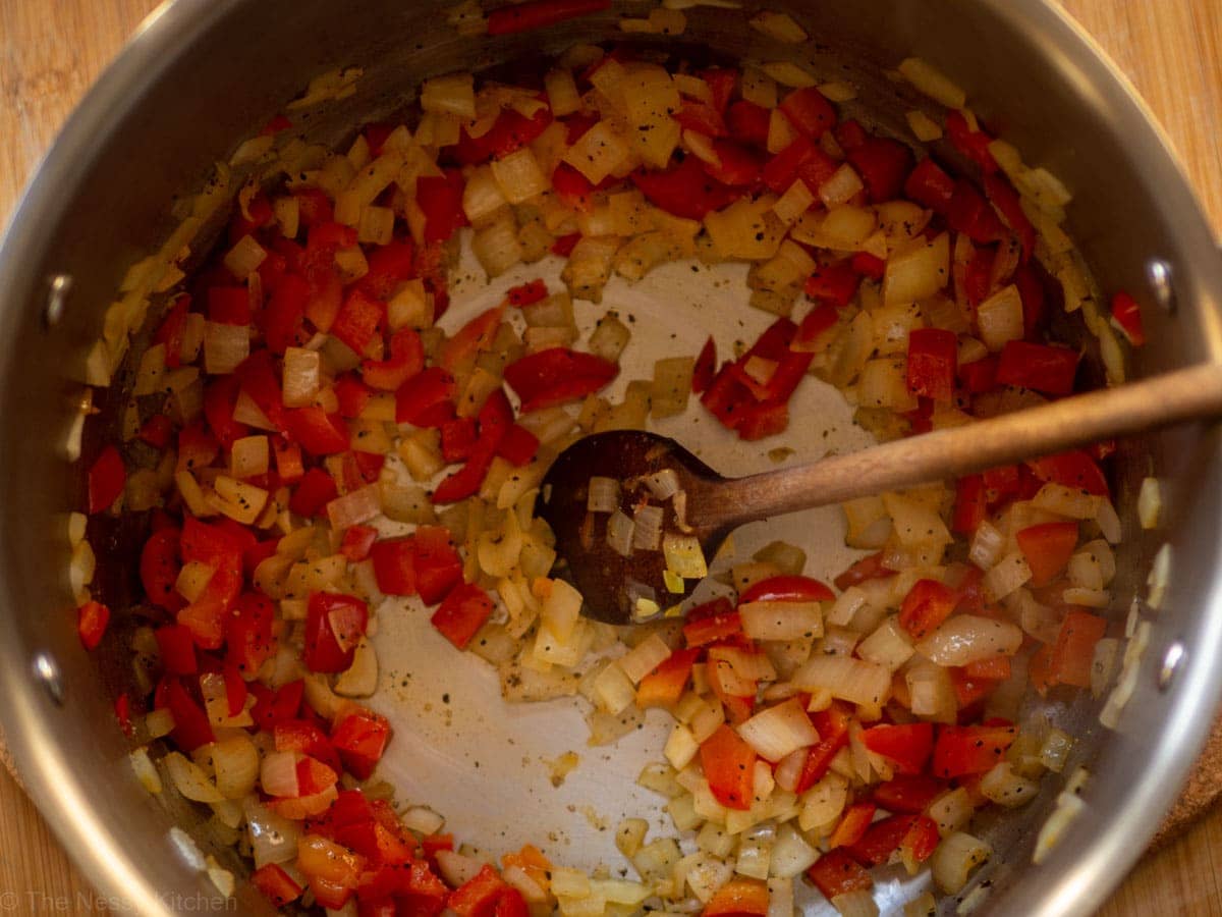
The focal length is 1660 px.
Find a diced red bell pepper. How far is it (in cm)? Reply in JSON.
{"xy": [557, 377], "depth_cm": 34.5}
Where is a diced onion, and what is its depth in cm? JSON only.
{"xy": [970, 641], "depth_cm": 33.3}
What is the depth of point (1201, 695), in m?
0.277
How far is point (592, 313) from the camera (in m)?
0.350
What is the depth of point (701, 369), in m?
0.347
